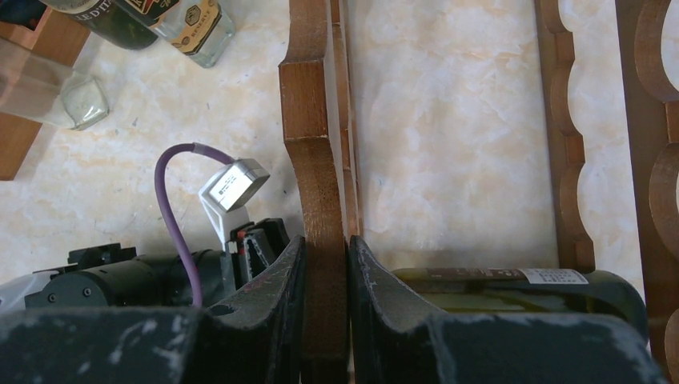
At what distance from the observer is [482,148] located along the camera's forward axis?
0.361 metres

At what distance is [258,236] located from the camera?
27.9 centimetres

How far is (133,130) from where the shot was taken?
1.313 ft

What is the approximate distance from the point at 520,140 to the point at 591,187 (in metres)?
0.085

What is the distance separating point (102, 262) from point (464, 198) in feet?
1.184

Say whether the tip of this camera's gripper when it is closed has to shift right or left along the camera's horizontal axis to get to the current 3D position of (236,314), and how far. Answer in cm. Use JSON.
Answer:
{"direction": "left", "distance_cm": 1.7}

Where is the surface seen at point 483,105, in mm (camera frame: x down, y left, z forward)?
(-94, -151, 362)

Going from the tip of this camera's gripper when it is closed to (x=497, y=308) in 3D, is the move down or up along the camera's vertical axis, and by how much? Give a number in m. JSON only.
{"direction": "down", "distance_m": 0.053}

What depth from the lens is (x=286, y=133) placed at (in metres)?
0.112

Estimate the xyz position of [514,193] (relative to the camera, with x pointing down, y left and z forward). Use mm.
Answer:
(-1, -181, 357)

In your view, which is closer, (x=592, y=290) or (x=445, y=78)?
(x=592, y=290)

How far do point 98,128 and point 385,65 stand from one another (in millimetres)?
341

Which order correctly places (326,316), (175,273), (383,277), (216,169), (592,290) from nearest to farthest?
1. (383,277)
2. (326,316)
3. (592,290)
4. (175,273)
5. (216,169)

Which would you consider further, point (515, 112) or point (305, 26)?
point (515, 112)

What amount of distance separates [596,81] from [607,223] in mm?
146

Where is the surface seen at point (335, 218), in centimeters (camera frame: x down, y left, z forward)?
(0.9, 0.2, 12.2)

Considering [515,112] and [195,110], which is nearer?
[515,112]

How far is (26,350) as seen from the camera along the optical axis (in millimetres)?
31

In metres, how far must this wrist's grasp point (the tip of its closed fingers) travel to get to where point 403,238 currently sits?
0.231

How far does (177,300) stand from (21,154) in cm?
29.9

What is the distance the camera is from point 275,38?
0.386 m

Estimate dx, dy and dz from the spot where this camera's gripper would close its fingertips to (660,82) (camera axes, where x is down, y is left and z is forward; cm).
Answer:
(-8.6, -19.1, 5.2)

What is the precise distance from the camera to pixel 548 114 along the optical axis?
35.1cm

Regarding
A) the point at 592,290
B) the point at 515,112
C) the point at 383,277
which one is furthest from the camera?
the point at 515,112

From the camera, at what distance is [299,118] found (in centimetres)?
11.2

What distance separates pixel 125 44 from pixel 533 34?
0.444m

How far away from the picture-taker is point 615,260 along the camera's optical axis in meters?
0.345
